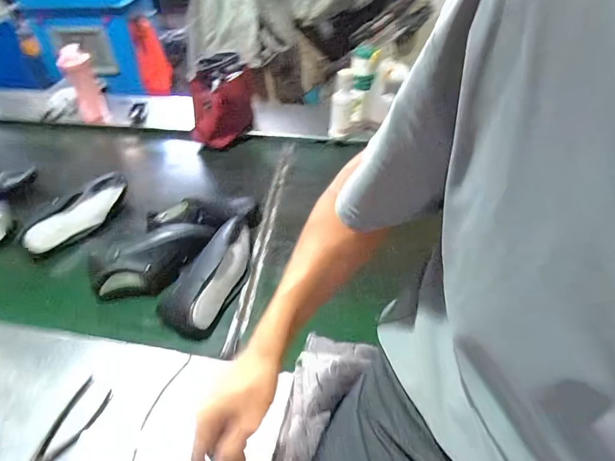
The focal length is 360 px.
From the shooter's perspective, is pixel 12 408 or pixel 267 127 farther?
pixel 267 127

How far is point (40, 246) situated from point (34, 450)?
1.465 ft

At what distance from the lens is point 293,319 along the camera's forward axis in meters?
0.384

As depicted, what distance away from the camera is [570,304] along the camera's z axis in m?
0.222

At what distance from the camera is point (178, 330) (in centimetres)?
66.6

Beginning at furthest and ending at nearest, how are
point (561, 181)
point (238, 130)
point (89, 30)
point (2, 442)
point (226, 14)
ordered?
point (89, 30), point (226, 14), point (238, 130), point (2, 442), point (561, 181)

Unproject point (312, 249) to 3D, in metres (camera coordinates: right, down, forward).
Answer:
(0.004, 0.022, 0.409)

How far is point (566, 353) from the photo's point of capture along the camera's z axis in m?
0.237

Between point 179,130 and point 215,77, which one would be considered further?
point 179,130

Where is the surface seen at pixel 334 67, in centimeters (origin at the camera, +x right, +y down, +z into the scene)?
(10.5, -68.5, 151.4)

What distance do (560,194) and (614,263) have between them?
42 mm

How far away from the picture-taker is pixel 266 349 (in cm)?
36.9

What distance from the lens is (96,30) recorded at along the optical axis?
2.130 meters

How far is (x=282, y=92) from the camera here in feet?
4.992

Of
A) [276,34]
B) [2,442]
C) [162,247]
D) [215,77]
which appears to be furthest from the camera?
[276,34]

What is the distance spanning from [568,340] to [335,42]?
4.838 ft

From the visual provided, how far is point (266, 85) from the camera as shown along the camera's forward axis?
149.3 cm

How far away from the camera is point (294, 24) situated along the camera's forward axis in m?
1.387

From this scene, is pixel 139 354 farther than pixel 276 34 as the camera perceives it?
No

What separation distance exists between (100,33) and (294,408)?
8.486 ft

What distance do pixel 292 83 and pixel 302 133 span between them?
432mm

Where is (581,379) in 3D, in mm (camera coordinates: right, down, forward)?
(165, 91, 235)

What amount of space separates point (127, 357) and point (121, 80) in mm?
2401
